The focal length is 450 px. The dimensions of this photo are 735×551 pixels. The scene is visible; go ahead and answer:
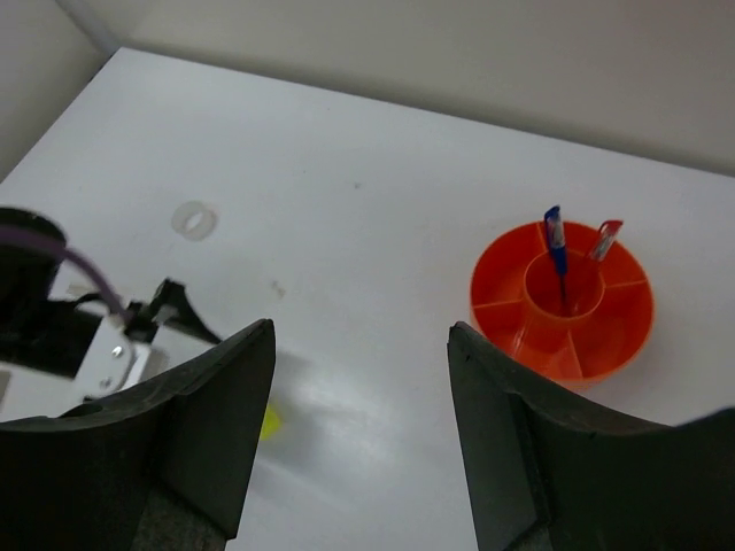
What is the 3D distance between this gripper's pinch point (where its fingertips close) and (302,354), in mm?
368

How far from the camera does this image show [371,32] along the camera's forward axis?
554 millimetres

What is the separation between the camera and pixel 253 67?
720 mm

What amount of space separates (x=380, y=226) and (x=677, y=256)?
0.326m

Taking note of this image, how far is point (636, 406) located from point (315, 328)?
1.092 ft

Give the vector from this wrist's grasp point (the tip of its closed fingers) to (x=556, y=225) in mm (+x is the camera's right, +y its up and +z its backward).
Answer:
(144, 55, -198)

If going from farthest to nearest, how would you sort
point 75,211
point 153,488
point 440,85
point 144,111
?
point 144,111 > point 75,211 > point 440,85 > point 153,488

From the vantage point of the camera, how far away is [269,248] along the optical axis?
1.872 feet

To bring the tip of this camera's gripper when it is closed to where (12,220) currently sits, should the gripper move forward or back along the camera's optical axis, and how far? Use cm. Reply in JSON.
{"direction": "forward", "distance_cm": 15.1}

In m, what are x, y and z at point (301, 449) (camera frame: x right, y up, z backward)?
(-0.078, -0.181, -0.458)

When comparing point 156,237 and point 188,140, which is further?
point 188,140

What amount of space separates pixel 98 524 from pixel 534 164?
567 mm

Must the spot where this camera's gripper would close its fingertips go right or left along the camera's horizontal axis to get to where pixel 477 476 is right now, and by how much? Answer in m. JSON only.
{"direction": "right", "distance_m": 0.029}

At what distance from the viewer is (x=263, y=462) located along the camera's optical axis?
1.506 feet

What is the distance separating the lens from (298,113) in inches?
26.13

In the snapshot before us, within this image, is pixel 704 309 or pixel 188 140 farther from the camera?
pixel 188 140

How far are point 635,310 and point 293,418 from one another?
34.4cm

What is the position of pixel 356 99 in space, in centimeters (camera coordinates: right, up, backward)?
(-3.0, 25.1, -65.3)

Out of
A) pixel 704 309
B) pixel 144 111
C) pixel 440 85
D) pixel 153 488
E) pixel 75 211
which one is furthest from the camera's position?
pixel 144 111

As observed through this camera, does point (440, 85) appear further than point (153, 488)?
Yes

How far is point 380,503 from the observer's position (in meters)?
0.423

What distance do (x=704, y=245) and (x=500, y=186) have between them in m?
0.224

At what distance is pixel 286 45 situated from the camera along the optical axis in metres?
0.641

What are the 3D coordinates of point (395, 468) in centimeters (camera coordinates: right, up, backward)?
(1.7, -19.0, -43.4)

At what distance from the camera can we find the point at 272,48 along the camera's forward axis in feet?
2.163

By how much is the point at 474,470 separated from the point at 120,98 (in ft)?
2.845

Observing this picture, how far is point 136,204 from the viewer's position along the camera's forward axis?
64.4cm
